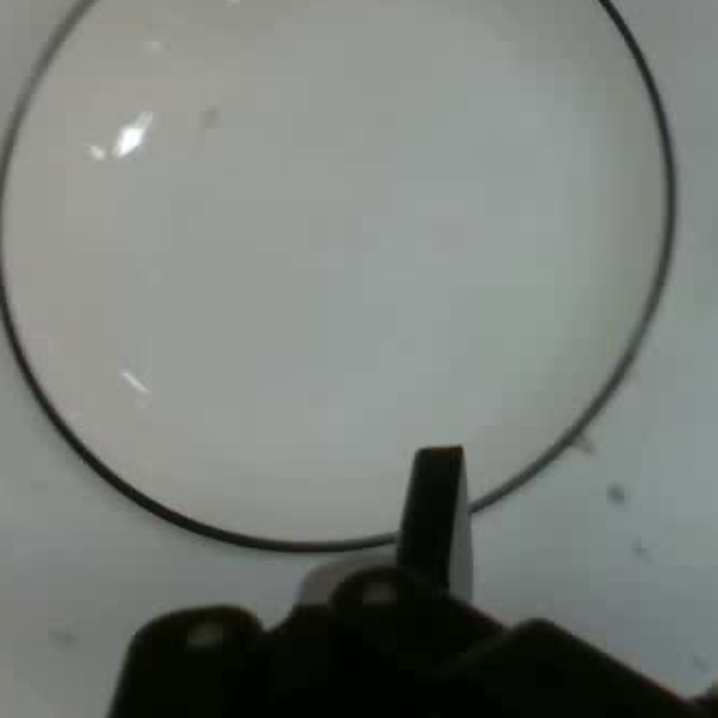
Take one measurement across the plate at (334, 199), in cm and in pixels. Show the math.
True size: about 18.3 cm
Edges: (8, 325), (656, 96)
Apparent size = sqrt((656 - 8)^2 + (325 - 96)^2) = 687 px
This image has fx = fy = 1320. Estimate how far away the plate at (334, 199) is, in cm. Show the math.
Depth = focal length * true size / apparent size = 1320 * 18.3 / 687 = 35.2 cm
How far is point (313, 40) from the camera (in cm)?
38.3
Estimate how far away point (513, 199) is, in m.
0.371
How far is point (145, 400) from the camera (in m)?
0.360
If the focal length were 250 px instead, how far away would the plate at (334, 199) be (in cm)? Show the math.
Depth = focal length * true size / apparent size = 250 * 18.3 / 687 = 6.7 cm
